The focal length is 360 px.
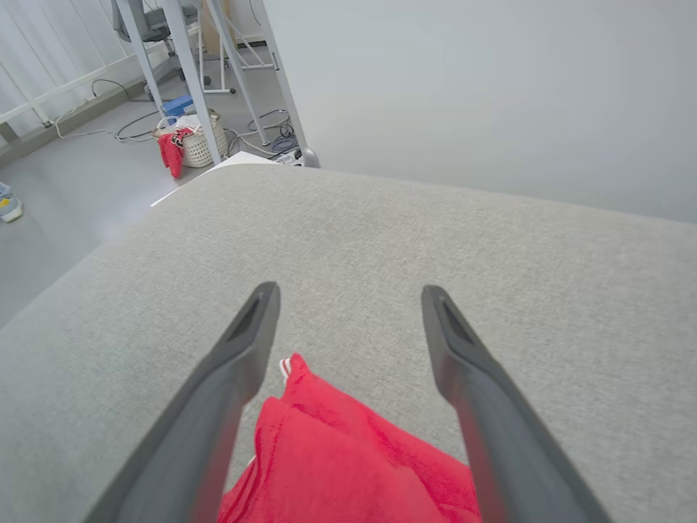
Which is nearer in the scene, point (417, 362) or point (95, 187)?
point (417, 362)

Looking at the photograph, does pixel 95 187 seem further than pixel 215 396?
Yes

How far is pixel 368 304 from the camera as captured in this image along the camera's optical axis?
31.4 cm

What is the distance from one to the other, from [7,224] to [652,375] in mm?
2486

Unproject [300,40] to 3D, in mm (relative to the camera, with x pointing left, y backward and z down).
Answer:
(90, -663, -418)

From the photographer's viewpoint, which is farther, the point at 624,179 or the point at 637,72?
the point at 624,179

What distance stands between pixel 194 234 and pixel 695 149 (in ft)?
2.127

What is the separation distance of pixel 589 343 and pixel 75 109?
3416 mm

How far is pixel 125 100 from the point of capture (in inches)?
109.15

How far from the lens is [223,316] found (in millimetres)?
343

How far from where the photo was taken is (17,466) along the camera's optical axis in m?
0.300

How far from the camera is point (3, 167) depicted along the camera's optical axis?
2355mm

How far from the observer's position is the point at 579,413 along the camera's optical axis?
0.220m

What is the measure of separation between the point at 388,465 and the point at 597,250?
26.2 cm

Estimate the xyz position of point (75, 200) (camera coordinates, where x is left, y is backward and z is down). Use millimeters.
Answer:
(1388, -1728, -311)

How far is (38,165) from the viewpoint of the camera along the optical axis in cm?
227.0

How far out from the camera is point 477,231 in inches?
14.17
